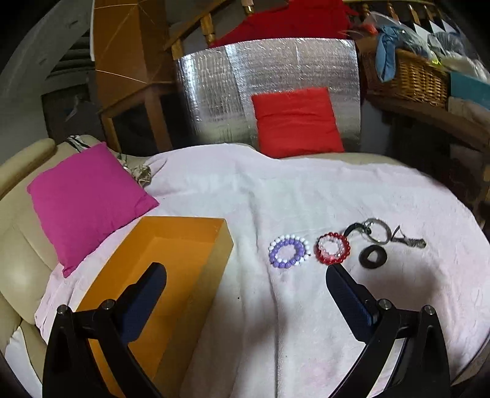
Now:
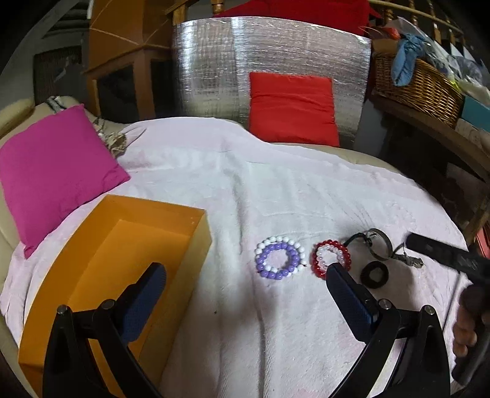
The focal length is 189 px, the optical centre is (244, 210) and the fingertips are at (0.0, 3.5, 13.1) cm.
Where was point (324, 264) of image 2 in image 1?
[325, 251]
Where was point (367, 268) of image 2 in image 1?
[365, 251]
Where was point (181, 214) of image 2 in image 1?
[204, 225]
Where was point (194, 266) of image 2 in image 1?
[218, 266]
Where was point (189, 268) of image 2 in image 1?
[213, 268]
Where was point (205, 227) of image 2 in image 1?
[225, 233]
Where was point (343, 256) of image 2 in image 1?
[343, 244]
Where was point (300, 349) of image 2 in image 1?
[309, 322]
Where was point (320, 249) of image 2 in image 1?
[322, 239]
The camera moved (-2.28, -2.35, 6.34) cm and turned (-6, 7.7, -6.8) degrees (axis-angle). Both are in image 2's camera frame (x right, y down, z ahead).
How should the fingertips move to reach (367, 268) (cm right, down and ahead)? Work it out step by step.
Same point in image 1: (365, 251)
Lens distortion: too large to triangulate
Depth by eye ≈ 22.0 cm
Right of the camera ≈ 17.6 cm
Down from the camera ≈ 8.3 cm
From the fingertips = (right, down, depth) - fingertips = (17.6, 8.3, 22.0) - (0.0, 3.5, 13.1) = (17.6, 4.8, 8.9) cm
Would the fingertips close on that exact spot? no
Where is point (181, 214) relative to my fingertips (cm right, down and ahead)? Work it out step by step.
Same point in image 1: (204, 225)
Lens distortion: small
With the camera's turn undone = (204, 225) rotated by (6, -7.7, 6.8) degrees = (176, 199)
Disparity in y = 199 - 214 = -15 px
Pixels from centre = 199 - 210 = -11 px
Depth = (focal length · move down - pixels from centre · move ahead) / disparity = (189 · (-2.35) - (-11) · 6.34) / (-15) = (-444.15 - (-69.74)) / (-15) = -374.41 / (-15) = 25.0 cm
Right of the camera ≈ -8.7 cm
Down from the camera ≈ 0.6 cm
From the fingertips = (right, down, depth) - fingertips = (-8.7, 0.6, 25.0) - (0.0, 3.5, 13.1) = (-8.7, -2.9, 11.9) cm
Would the fingertips close on that exact spot? no
